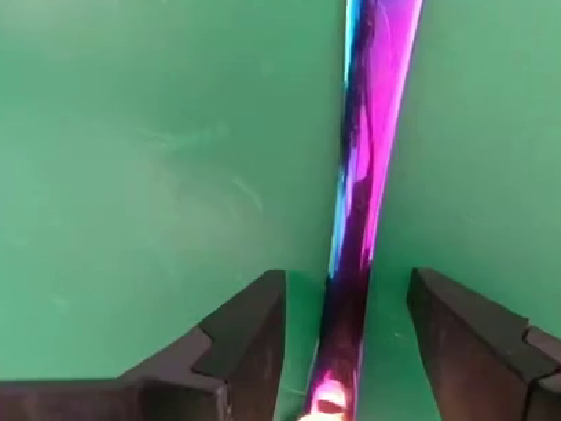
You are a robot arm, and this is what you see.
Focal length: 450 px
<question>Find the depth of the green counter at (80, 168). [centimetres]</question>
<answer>11.3cm</answer>
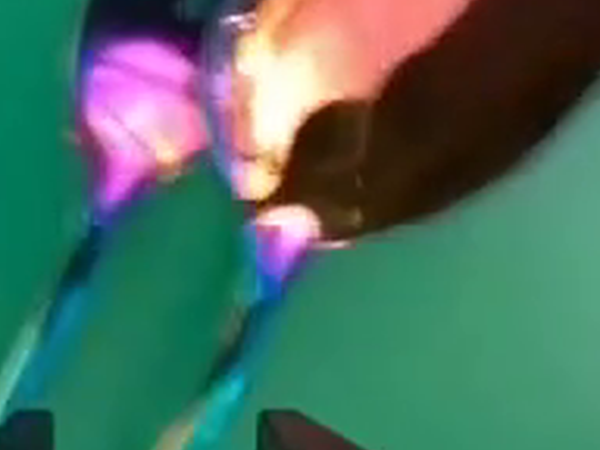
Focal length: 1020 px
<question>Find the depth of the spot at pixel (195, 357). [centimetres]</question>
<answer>13.5cm</answer>
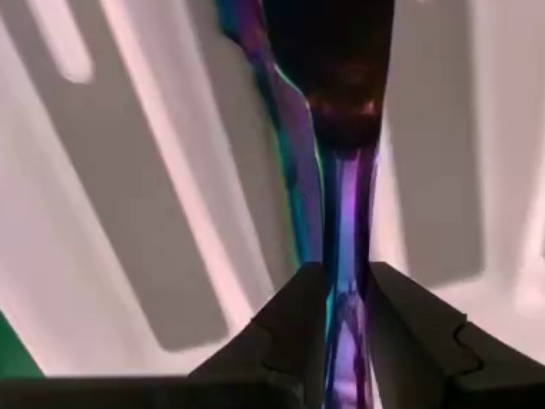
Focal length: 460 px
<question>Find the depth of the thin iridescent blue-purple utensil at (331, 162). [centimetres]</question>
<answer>9.9cm</answer>
